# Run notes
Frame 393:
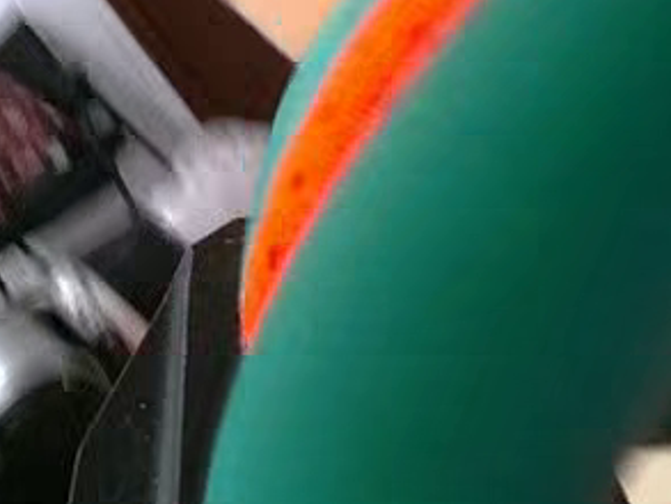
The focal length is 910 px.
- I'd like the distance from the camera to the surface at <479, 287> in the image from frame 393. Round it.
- approx. 6 centimetres
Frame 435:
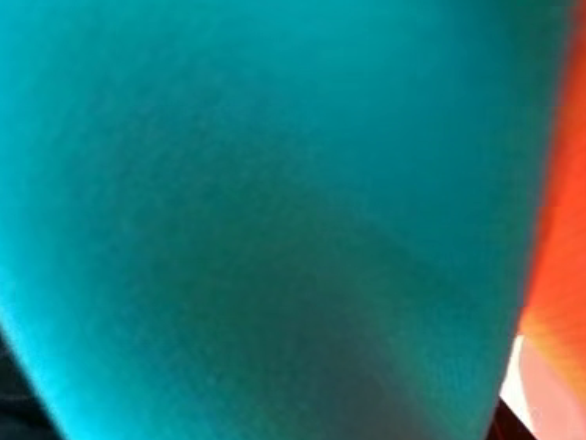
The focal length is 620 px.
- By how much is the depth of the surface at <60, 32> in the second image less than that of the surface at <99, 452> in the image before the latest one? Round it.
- 2 centimetres
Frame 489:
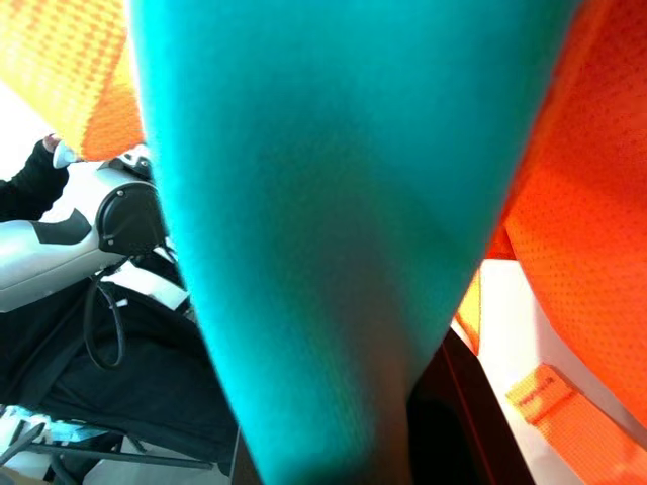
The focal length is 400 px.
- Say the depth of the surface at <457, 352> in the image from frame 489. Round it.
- approx. 7 centimetres
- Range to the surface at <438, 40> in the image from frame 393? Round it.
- approx. 6 centimetres
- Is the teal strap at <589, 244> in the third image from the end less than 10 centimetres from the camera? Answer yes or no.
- yes
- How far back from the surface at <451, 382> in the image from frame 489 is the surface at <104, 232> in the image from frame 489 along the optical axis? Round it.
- approx. 25 centimetres
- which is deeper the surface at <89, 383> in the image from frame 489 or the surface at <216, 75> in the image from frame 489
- the surface at <89, 383> in the image from frame 489
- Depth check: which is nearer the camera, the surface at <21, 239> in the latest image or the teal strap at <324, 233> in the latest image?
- the teal strap at <324, 233> in the latest image
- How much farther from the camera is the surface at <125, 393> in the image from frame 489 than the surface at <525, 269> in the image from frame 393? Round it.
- 73 centimetres
